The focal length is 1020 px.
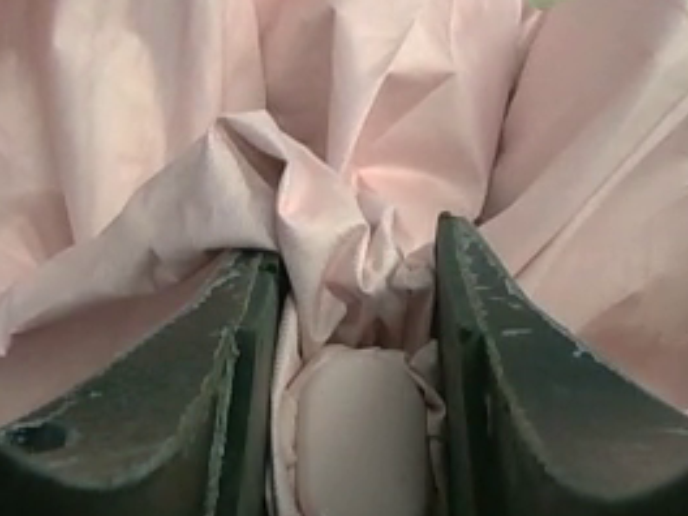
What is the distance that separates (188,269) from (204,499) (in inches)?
2.95

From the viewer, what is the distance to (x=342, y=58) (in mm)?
183

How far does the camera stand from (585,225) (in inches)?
7.25

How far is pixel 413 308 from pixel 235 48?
8.5 centimetres

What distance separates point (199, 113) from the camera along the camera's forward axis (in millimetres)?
201

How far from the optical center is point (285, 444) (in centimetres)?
12.4

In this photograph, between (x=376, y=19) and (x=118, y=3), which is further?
(x=118, y=3)

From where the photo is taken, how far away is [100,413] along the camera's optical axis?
3.31 inches

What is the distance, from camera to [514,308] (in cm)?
11.0

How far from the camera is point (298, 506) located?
0.404ft

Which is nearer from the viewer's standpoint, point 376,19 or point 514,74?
point 376,19

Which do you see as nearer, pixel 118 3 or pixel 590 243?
pixel 590 243

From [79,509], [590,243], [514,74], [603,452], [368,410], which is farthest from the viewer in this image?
[514,74]

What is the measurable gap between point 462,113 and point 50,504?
15.7cm

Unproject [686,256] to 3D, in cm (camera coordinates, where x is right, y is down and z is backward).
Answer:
(6.4, 0.0, -19.1)

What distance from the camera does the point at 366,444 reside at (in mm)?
126

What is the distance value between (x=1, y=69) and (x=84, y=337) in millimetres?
83

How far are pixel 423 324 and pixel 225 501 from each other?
0.064 meters

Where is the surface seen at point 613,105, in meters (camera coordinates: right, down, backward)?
(0.051, -0.029, -0.191)

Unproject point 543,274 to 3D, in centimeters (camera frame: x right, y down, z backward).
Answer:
(3.5, 0.3, -18.1)

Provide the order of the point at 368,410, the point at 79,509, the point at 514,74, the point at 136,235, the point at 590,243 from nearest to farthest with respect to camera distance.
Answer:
1. the point at 79,509
2. the point at 368,410
3. the point at 136,235
4. the point at 590,243
5. the point at 514,74

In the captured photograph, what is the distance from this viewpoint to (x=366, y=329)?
0.460 feet

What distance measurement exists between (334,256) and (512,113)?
0.272ft
